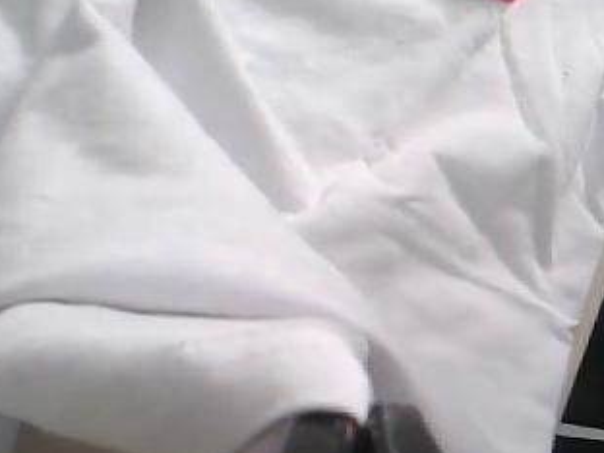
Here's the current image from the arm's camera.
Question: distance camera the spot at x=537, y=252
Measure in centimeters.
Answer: Around 33.4 centimeters

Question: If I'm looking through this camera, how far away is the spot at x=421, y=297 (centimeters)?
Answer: Around 31.2 centimeters

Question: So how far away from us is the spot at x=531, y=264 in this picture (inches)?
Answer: Around 13.1 inches

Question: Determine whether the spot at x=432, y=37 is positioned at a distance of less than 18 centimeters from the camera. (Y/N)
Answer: N

